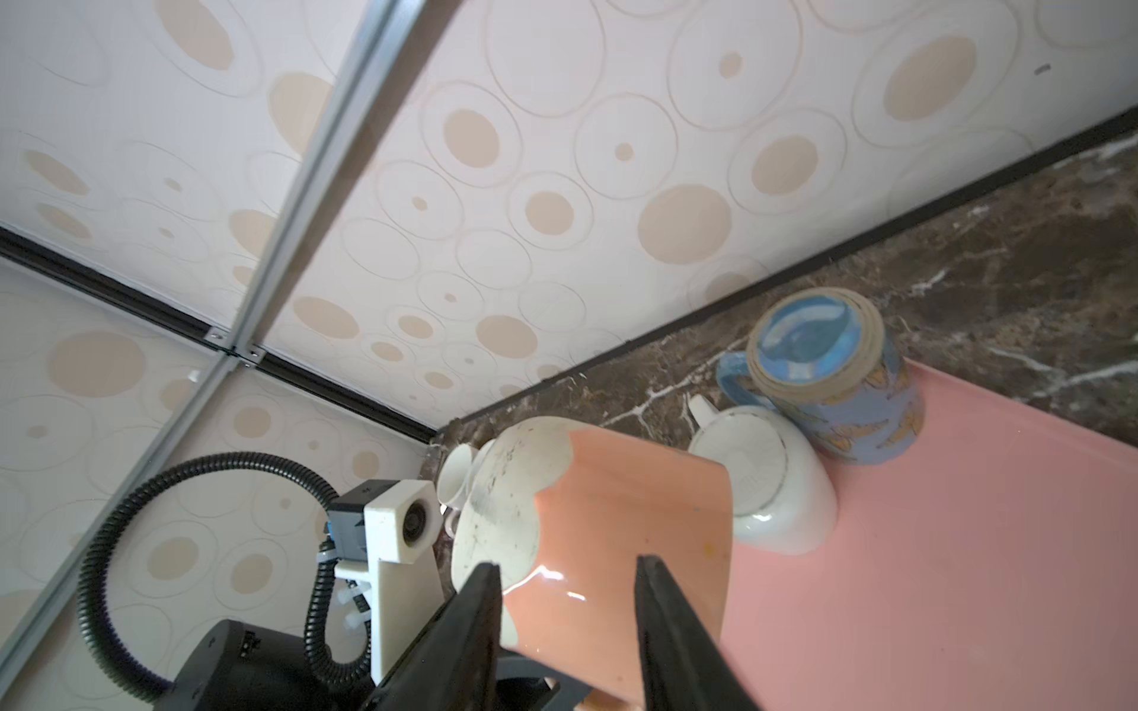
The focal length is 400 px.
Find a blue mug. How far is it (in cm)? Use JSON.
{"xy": [820, 339], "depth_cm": 26.1}
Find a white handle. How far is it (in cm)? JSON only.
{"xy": [701, 408], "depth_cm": 34.6}
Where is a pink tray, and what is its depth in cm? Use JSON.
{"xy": [962, 601], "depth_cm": 24.1}
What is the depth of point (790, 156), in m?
0.385
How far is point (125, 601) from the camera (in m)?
0.587
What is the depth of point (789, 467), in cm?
26.5
